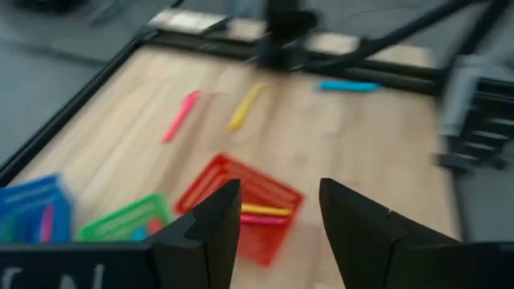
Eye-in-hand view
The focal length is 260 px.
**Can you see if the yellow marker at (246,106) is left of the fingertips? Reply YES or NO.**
YES

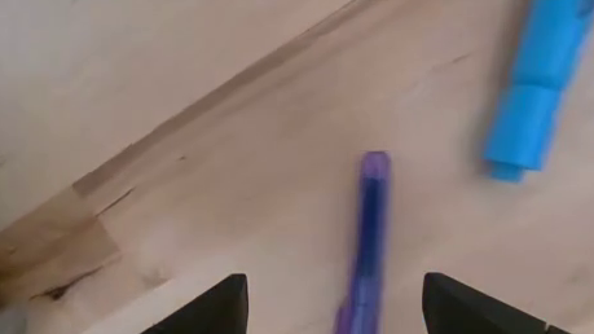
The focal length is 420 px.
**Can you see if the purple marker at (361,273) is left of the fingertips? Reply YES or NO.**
NO

